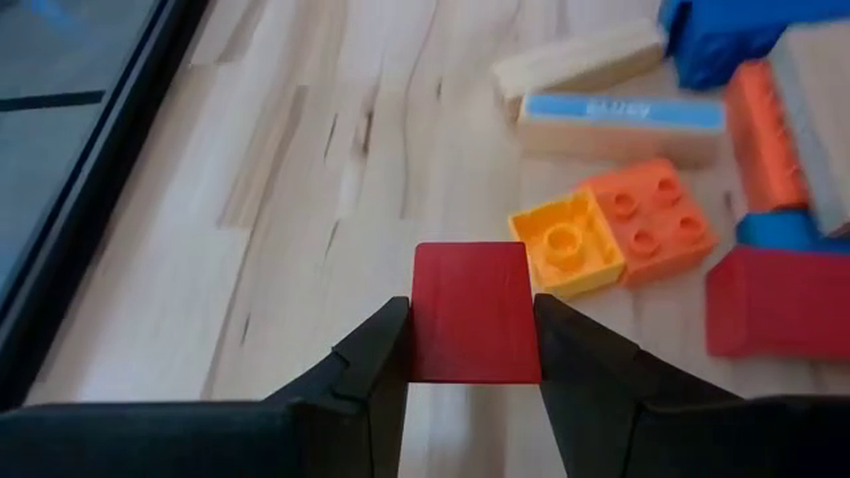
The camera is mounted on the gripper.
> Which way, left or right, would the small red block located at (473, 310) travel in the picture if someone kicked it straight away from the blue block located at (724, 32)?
left
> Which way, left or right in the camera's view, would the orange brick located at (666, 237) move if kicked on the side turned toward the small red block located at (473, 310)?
right
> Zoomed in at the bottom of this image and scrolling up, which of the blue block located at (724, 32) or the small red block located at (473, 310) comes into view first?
the small red block
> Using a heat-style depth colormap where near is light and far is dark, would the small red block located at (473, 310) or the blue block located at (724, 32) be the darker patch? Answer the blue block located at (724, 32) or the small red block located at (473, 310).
the blue block
